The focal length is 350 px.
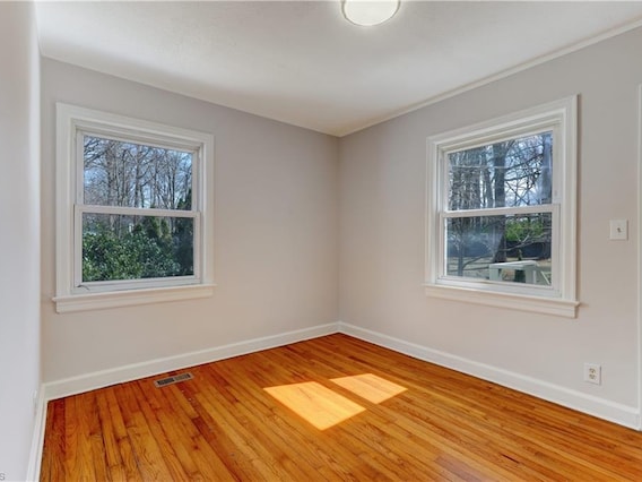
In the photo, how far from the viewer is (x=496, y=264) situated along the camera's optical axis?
9.74 ft

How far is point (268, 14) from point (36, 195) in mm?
1790

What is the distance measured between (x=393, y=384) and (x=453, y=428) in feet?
2.25

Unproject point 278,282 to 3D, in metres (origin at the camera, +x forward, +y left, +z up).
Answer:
(3.85, 0.47, -0.45)

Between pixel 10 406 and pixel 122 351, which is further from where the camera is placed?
pixel 122 351

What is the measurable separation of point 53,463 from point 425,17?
10.5 feet

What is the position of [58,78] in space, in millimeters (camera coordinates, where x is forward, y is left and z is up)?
(2557, 1921, 1185)

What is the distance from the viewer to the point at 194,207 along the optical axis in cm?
329

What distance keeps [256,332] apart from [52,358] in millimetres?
1699

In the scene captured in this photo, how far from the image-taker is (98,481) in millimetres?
1706

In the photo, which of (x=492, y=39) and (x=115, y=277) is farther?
(x=115, y=277)

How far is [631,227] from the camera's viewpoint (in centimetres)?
218

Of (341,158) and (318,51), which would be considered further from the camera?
(341,158)

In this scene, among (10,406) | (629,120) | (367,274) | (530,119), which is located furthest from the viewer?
(367,274)

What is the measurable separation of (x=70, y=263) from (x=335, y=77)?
8.16 feet

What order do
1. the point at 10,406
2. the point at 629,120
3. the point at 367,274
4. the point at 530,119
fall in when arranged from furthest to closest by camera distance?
the point at 367,274 > the point at 530,119 > the point at 629,120 > the point at 10,406

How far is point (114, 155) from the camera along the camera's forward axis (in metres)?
2.88

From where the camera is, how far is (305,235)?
4.08 meters

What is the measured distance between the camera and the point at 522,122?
2.71 m

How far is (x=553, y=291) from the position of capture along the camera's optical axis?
259 cm

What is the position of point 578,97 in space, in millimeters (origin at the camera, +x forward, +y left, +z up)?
(2405, -1739, 968)

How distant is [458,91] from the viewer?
3075mm

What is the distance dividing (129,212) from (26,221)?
127cm
